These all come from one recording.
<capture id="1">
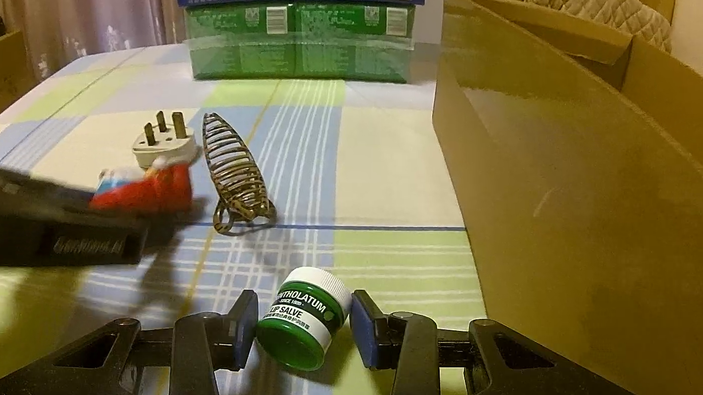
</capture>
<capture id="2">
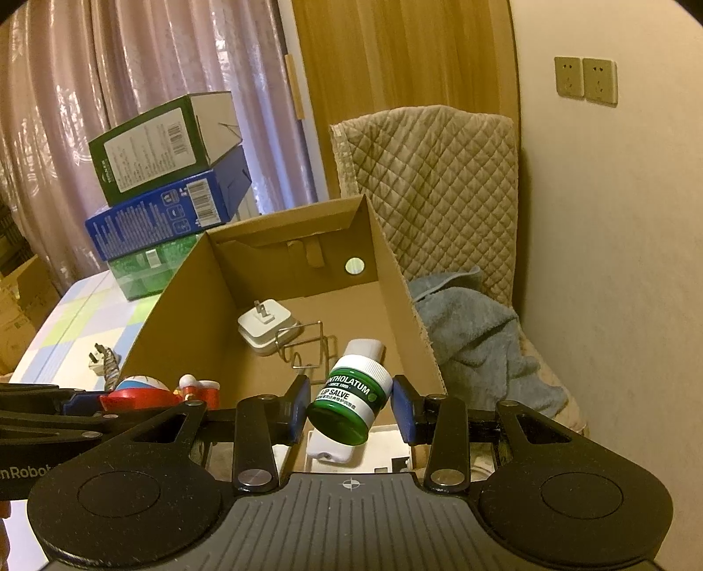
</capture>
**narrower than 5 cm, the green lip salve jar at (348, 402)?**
yes

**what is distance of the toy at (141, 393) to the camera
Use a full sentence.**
The camera is separated from the toy at (141, 393) by 13.3 cm.

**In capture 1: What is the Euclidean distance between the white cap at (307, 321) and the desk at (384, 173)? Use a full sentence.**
Between the white cap at (307, 321) and the desk at (384, 173), the distance is 17.4 cm.

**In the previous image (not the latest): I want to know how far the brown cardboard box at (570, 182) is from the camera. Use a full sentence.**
The camera is separated from the brown cardboard box at (570, 182) by 9.8 cm.

